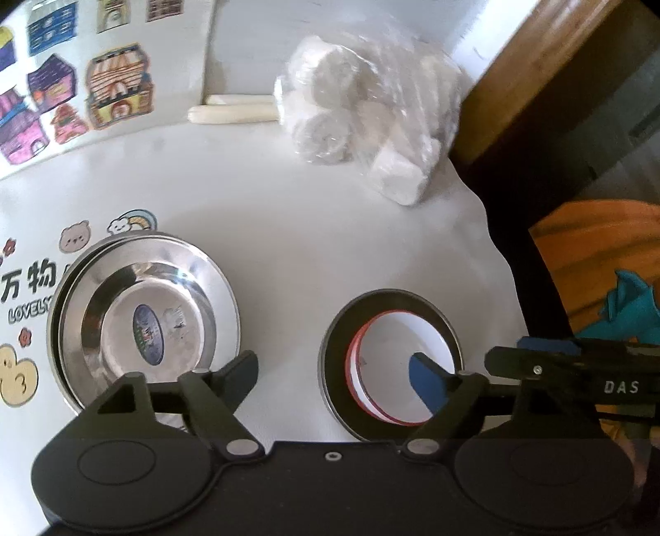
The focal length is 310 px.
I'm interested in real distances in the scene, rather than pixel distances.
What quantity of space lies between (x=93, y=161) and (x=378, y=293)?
0.348 metres

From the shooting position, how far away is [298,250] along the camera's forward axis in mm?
297

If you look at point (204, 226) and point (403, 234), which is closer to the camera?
point (204, 226)

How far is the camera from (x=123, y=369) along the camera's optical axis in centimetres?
20.1

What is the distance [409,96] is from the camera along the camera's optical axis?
0.816 ft

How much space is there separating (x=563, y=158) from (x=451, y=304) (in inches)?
14.62

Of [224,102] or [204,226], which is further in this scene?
[224,102]

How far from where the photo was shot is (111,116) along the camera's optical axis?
24.8cm

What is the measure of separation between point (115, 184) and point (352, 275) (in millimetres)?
275

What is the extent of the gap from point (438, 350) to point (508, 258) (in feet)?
1.268

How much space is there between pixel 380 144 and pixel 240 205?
0.161 metres

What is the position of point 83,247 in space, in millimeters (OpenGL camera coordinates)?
(-245, 36, -229)

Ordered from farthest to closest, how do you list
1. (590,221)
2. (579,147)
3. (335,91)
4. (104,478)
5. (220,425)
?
(590,221) → (579,147) → (335,91) → (220,425) → (104,478)

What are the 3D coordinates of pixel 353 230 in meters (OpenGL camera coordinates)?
(0.022, 0.057, -0.324)

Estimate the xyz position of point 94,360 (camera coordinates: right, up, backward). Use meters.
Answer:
(-0.195, -0.062, -0.191)

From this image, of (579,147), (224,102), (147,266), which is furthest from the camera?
(579,147)

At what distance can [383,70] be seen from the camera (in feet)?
0.764

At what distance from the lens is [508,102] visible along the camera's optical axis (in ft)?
1.011

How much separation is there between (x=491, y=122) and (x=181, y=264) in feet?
1.384

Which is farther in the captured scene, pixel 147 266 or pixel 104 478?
pixel 147 266

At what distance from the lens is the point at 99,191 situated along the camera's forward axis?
250 millimetres

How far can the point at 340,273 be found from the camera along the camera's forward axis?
301mm

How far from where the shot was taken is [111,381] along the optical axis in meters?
0.192
